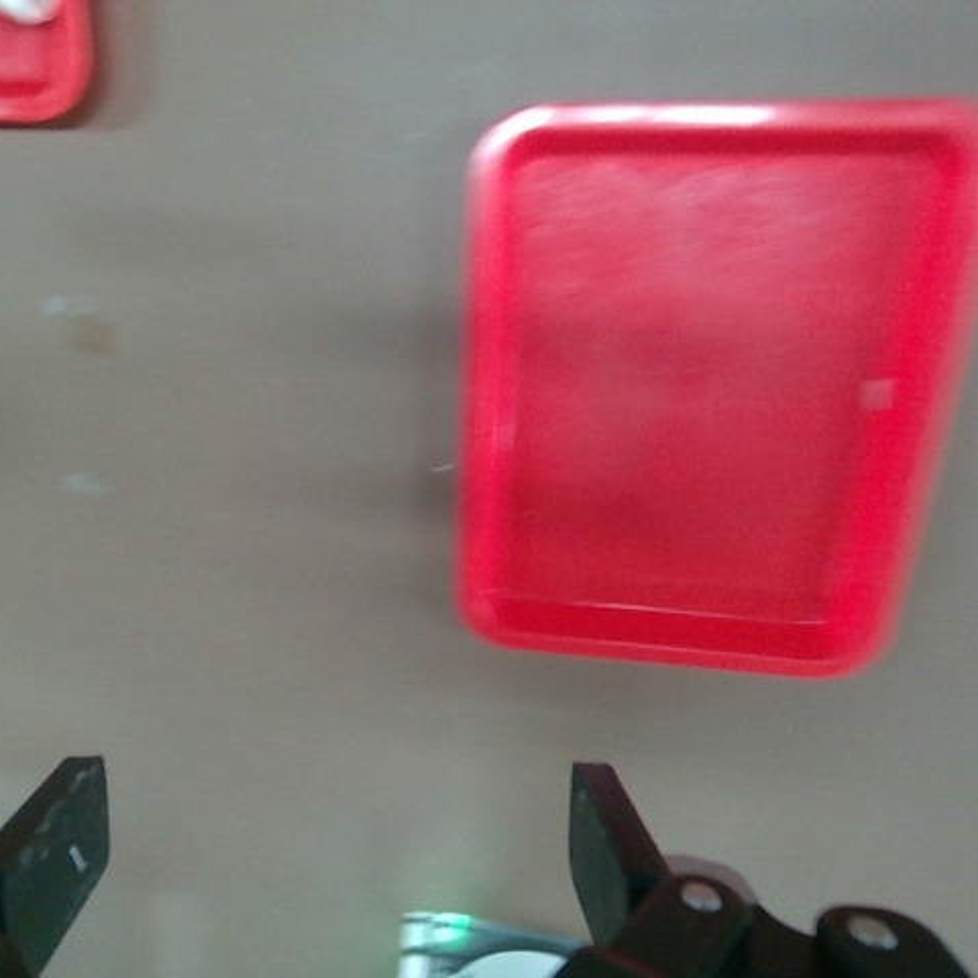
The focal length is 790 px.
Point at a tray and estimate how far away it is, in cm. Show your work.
Location: (726, 294)
Edge pixels: (728, 667), (743, 105)
Apparent size = √((743 − 728)² + (667 − 105)²) = 562 px
Real size ≈ 33.4 cm
Distance from the camera = focal length × real size ÷ apparent size = 790 × 33.4 ÷ 562 = 47.0 cm
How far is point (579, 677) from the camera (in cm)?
56.5
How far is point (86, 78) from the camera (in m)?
0.46
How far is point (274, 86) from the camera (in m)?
0.46
